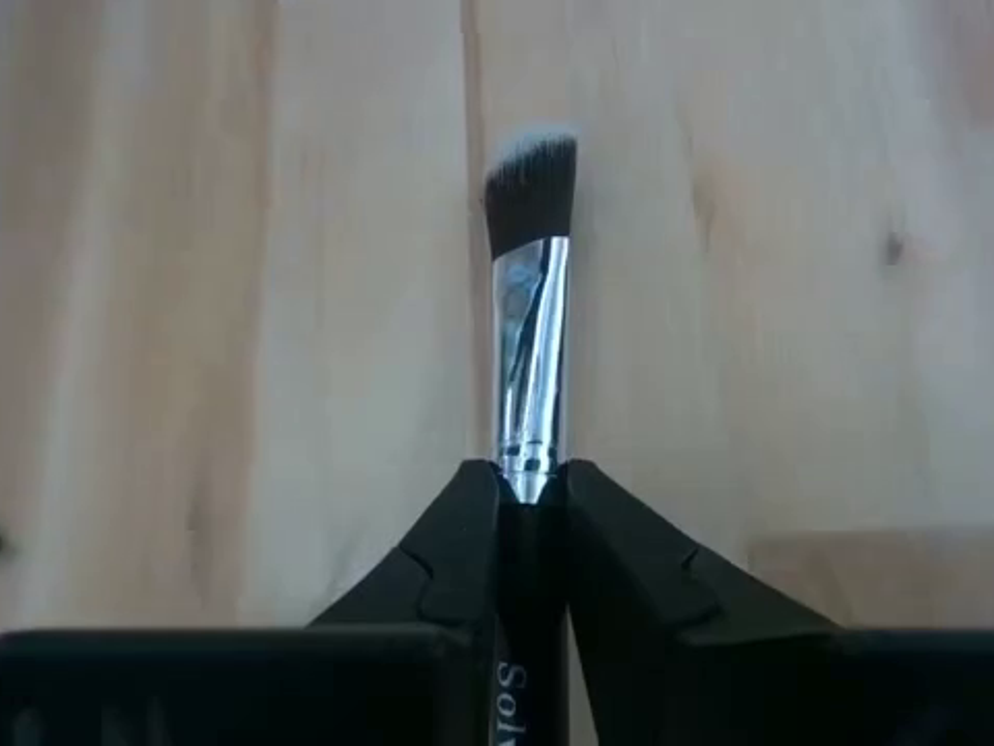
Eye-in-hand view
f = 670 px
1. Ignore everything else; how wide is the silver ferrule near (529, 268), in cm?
1.1 centimeters
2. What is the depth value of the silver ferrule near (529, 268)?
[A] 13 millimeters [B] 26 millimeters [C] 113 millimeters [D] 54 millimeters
C
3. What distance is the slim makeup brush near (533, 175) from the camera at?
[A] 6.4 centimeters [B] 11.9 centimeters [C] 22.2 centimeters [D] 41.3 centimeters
B
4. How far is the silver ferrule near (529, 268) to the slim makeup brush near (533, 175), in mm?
19 millimeters
